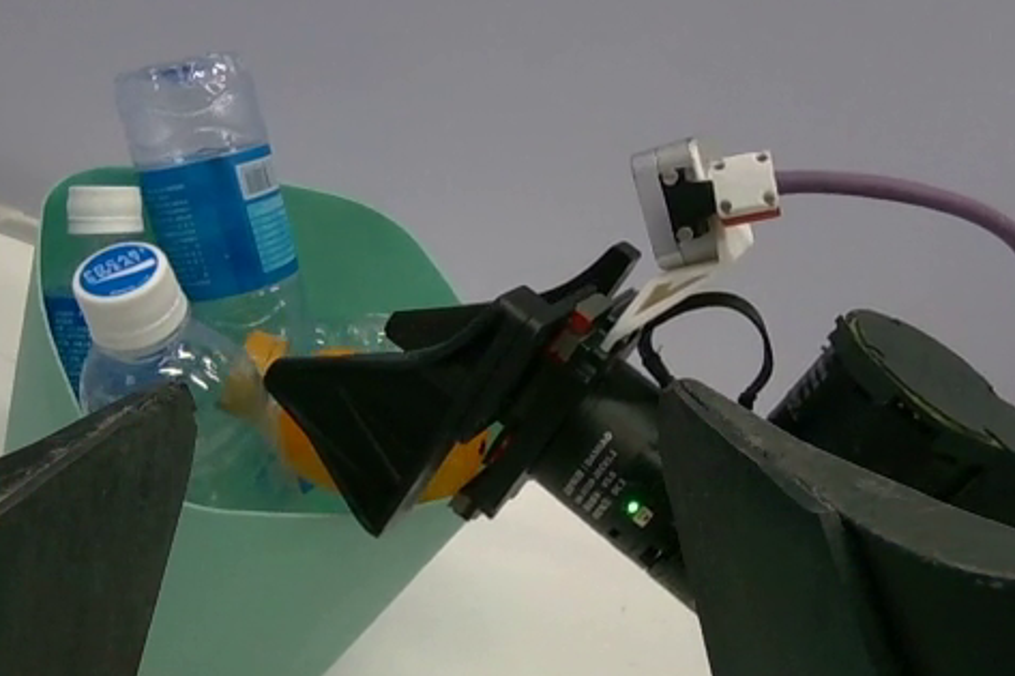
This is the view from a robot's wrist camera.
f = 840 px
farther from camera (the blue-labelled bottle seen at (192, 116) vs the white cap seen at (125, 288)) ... the blue-labelled bottle
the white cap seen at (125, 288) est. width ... 30 millimetres
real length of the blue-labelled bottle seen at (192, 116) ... 123 millimetres
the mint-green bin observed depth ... 346 millimetres
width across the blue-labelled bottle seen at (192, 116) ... 60 millimetres
